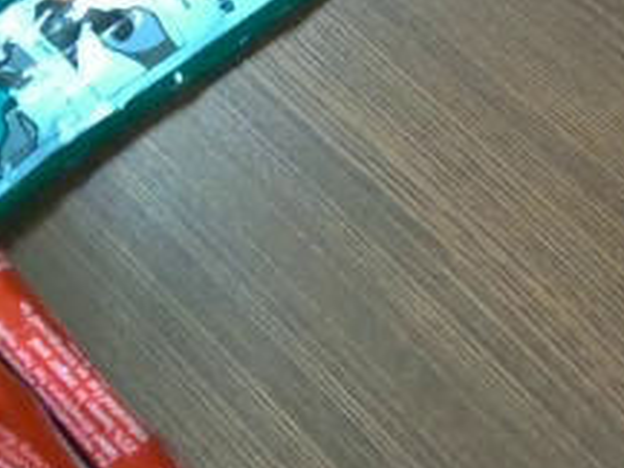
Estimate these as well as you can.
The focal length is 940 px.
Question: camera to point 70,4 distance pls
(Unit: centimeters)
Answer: 34 cm

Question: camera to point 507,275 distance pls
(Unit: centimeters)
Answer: 33 cm

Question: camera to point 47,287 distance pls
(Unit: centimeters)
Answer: 33 cm

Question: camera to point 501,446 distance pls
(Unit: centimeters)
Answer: 31 cm

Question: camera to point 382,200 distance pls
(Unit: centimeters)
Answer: 34 cm

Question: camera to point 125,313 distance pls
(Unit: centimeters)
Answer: 32 cm

